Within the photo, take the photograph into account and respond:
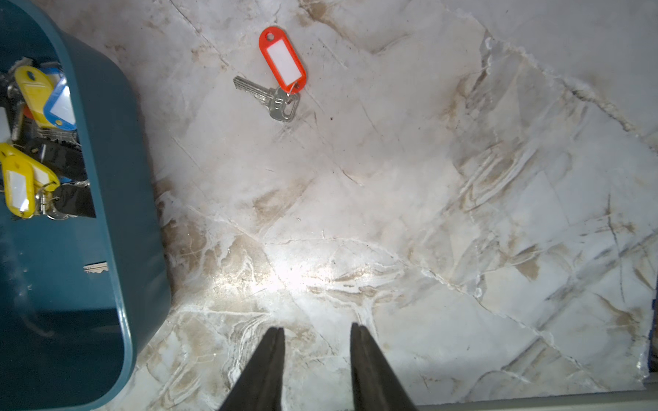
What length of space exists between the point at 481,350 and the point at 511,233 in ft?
0.344

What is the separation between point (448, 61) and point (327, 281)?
0.192 m

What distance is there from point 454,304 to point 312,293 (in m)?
0.126

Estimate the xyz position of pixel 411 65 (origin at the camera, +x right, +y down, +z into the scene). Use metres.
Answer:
(0.063, -0.100, 0.191)

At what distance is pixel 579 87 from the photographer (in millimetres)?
198

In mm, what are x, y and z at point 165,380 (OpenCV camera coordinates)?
(-157, 156, 234)

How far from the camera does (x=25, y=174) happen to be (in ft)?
0.602

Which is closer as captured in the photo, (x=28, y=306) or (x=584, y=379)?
(x=28, y=306)

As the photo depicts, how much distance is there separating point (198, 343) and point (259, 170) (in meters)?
0.163

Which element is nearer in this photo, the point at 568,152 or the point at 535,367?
the point at 568,152

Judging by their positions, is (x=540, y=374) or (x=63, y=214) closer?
(x=63, y=214)

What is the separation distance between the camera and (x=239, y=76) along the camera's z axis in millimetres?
189

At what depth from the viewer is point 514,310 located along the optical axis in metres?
0.230

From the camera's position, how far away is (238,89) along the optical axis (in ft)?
0.625

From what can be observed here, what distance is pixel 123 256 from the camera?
0.497ft

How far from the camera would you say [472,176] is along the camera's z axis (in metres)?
0.208

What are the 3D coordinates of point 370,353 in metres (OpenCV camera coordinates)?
(0.013, 0.043, 0.079)

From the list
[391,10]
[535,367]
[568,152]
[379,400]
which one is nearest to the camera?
[379,400]

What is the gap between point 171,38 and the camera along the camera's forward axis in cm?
18.3

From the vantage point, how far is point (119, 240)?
14.8 centimetres

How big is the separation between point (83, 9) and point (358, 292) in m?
0.305

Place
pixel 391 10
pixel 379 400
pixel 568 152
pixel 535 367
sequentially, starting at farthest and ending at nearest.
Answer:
pixel 535 367
pixel 568 152
pixel 391 10
pixel 379 400

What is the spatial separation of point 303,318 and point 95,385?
15.4 centimetres
